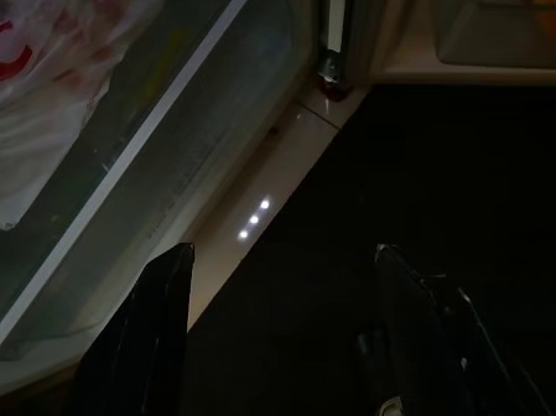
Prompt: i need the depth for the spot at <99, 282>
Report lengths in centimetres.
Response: 61.5 centimetres

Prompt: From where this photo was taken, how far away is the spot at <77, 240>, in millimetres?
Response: 459 millimetres

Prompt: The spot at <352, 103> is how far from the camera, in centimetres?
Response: 74.7 centimetres

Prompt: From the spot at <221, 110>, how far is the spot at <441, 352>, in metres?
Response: 0.548 metres

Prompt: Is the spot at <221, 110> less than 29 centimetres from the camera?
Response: no

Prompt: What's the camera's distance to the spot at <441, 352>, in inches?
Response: 3.2 inches

